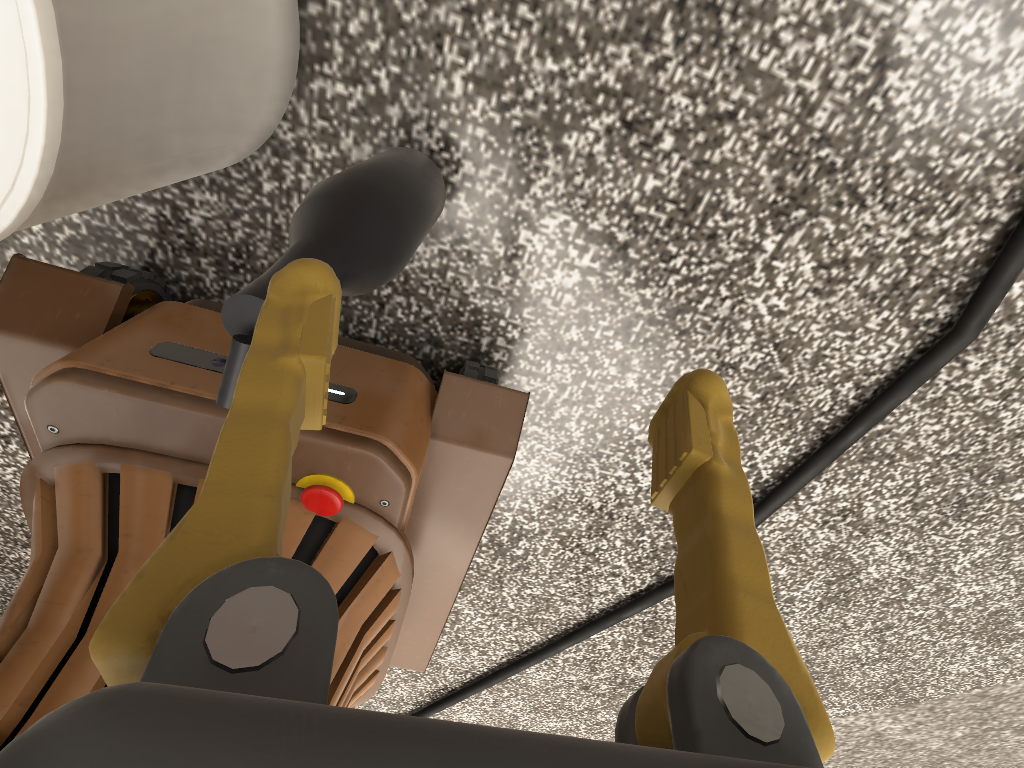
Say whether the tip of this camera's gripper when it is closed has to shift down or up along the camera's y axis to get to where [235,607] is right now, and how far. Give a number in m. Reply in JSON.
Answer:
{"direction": "down", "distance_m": 0.034}

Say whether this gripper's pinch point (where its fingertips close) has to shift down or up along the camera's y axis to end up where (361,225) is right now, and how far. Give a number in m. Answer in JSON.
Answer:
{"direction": "up", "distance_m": 0.080}

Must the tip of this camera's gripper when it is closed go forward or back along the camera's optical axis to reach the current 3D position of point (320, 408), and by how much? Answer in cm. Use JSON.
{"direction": "back", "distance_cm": 3.6}

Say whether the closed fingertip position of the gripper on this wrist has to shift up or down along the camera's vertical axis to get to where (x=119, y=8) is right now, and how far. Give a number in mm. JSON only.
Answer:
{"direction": "up", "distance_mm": 157}

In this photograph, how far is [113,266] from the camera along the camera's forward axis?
0.42 m

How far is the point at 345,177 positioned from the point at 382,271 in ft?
0.20

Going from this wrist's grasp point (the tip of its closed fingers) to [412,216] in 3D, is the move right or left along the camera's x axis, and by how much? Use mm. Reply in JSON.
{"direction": "left", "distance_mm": 66}

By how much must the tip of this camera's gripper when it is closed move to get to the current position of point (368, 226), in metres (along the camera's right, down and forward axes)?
(-0.081, -0.080, 0.114)

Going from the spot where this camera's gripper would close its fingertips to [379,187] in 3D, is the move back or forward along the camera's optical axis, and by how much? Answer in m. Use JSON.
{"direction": "forward", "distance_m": 0.135}

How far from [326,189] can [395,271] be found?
0.194 ft

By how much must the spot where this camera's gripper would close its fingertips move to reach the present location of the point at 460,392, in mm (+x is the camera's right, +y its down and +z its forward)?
(-49, 17, 292)

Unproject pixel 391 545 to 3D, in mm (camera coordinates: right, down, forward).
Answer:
(-105, 141, 387)

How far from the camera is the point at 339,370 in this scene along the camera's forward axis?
39.3 centimetres

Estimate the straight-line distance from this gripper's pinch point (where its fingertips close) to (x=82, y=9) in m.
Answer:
0.23

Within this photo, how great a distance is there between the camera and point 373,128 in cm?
38.6

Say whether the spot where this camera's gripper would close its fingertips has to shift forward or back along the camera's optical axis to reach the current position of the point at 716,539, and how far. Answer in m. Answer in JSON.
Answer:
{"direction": "back", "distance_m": 0.048}

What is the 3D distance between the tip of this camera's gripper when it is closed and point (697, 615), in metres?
0.08

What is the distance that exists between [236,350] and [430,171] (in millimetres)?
260

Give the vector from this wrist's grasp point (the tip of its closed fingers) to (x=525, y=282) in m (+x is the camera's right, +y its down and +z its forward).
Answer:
(0.014, -0.097, 0.325)

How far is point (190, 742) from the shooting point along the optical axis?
0.03 metres
